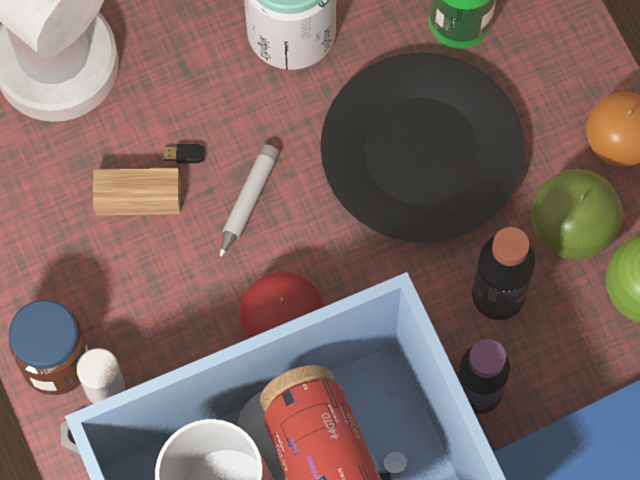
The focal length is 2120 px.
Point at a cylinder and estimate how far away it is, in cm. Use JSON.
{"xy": [100, 375], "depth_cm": 180.8}
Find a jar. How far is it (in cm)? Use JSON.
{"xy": [47, 346], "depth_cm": 178.5}
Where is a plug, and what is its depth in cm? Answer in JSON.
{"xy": [185, 153], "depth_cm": 193.5}
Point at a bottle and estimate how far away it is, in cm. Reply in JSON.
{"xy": [484, 375], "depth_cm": 176.6}
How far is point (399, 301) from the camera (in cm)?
176.0
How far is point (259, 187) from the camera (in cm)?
191.9
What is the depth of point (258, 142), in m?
1.947
